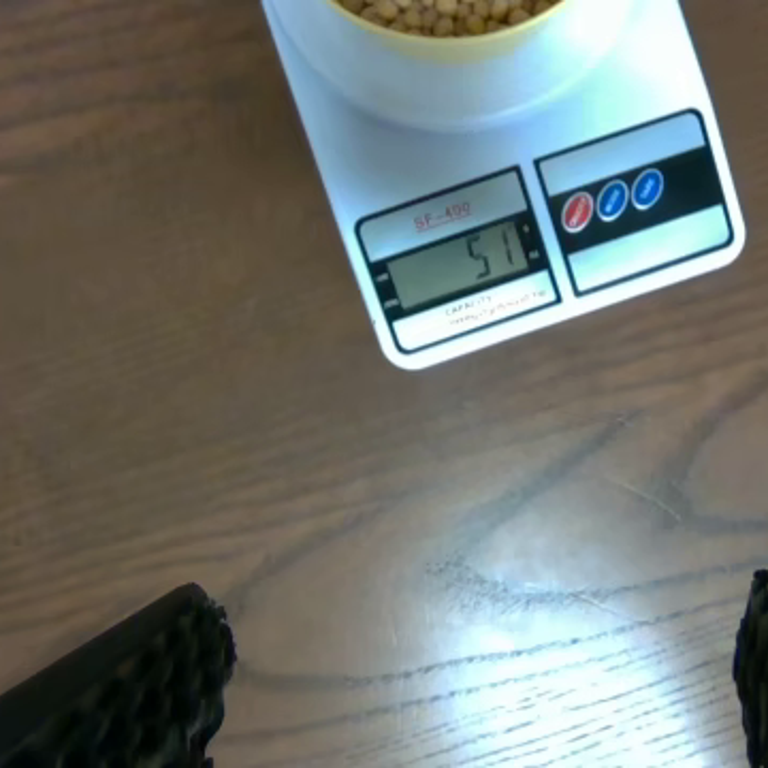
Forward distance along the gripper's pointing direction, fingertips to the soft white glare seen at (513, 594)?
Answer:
15.3 cm.
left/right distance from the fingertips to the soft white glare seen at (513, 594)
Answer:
1.1 cm to the right.
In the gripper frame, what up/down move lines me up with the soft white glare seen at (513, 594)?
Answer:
13.5 cm down.
